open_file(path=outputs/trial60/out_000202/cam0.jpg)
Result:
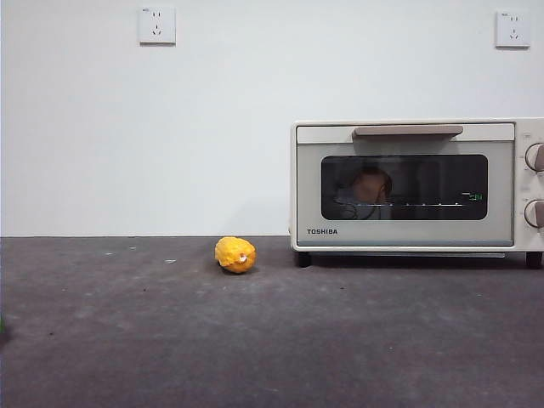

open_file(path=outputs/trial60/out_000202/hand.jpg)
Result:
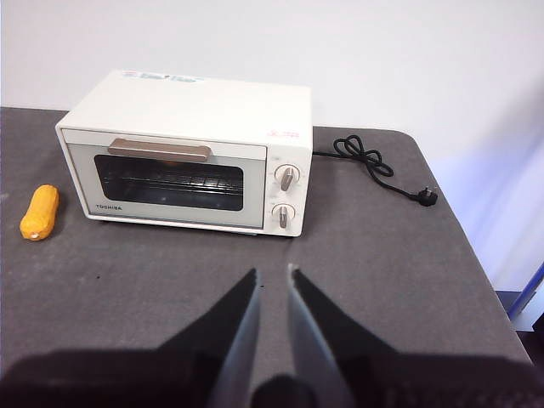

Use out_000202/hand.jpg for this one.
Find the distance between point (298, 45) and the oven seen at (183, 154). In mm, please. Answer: Approximately 498 millimeters.
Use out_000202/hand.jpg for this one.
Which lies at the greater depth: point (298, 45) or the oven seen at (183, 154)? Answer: Point (298, 45).
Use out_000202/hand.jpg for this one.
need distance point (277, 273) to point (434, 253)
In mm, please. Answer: Approximately 289 millimeters.
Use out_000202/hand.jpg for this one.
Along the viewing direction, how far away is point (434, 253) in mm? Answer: Approximately 686 millimeters.
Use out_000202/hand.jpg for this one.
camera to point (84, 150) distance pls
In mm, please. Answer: Approximately 559 millimeters.
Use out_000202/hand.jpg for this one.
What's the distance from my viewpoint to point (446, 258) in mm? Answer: Approximately 681 millimeters.
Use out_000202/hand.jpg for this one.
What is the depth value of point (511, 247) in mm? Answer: Approximately 1368 millimeters.
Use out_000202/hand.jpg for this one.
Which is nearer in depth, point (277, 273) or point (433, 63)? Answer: Point (277, 273).
